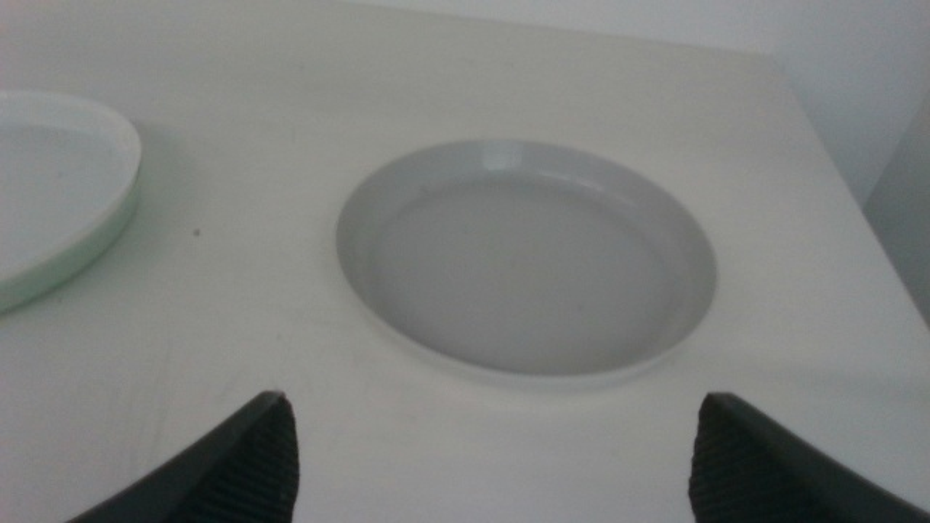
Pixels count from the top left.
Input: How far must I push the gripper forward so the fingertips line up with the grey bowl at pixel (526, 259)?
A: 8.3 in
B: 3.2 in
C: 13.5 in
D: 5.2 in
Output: A
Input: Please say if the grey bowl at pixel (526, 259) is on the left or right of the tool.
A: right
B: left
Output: A
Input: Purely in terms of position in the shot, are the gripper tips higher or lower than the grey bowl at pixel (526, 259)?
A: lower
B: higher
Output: A
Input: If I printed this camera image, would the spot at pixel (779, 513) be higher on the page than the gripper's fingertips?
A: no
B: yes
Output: A
